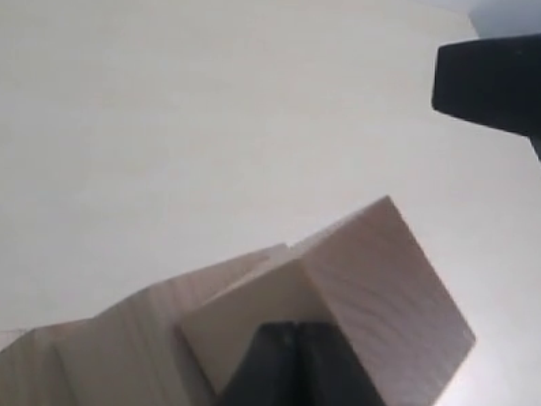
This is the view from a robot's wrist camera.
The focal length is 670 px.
The spot at pixel (7,205) or the spot at pixel (71,402), which one's closer?
Answer: the spot at pixel (71,402)
In this image, is the spot at pixel (517,205) over 40 inches away from the camera? Yes or no?
Answer: no
Compute the depth of the spot at pixel (94,173) in camera coordinates. Report lengths in inches.
Answer: about 15 inches
